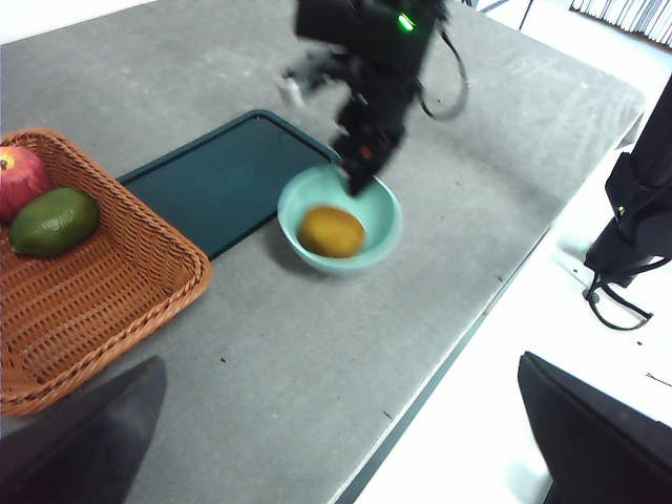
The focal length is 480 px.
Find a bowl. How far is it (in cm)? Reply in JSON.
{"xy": [383, 215], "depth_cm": 52.5}
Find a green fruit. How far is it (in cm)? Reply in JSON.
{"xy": [53, 221], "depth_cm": 44.9}
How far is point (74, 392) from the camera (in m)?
0.405
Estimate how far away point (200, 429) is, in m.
0.401
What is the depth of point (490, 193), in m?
0.652
